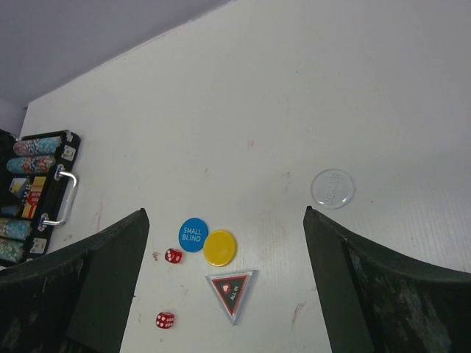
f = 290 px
The Euclidean distance from the gripper fingertips to the yellow disc near (219, 248) is 26 centimetres.
The Euclidean distance from the gripper fingertips to the dark triangular token near (231, 287) is 25 centimetres.
The Euclidean distance from the gripper fingertips to the blue disc near (193, 231) is 29 centimetres.
